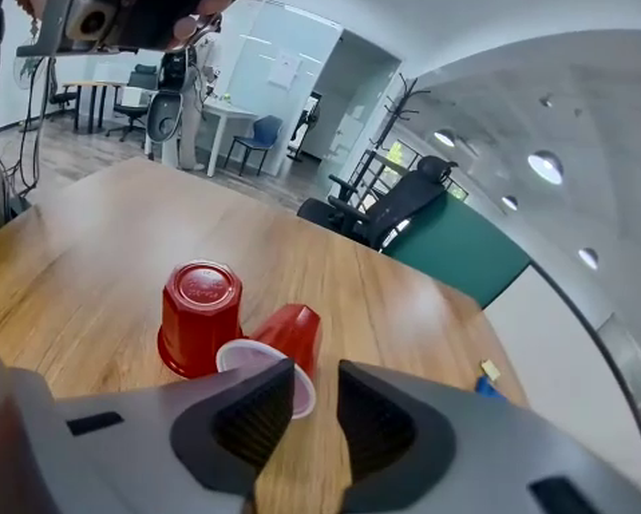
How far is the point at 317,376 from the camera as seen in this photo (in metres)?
0.179

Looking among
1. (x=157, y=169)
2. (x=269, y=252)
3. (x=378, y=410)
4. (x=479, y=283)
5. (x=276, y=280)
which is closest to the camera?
(x=378, y=410)

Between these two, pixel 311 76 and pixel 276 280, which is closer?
pixel 276 280

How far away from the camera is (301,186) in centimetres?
309.7

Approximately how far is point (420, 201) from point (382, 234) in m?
0.280

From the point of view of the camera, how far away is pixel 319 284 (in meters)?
0.285

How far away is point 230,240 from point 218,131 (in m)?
2.198

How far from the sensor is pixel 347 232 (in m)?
1.052

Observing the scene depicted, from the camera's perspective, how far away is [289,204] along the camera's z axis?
2379mm

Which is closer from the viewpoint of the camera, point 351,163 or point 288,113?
point 288,113

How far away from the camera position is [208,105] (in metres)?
1.608

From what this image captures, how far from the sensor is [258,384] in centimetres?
7.4

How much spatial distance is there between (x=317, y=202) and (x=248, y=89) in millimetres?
2161

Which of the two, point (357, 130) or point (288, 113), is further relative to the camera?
point (357, 130)

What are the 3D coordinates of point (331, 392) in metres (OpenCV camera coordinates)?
(0.011, 0.131, 0.171)

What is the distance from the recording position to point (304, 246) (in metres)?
0.341

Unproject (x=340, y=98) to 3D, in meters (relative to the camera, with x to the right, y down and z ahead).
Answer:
(0.446, -3.444, 3.753)

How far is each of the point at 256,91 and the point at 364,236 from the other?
2515mm

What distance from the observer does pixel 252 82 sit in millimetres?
2090

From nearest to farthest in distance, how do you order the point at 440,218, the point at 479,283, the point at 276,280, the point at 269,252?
the point at 276,280 → the point at 269,252 → the point at 479,283 → the point at 440,218

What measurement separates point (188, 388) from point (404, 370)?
9.98 inches

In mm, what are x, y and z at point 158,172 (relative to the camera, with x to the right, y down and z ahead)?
(-316, -170, 316)

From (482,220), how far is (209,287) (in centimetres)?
95.4
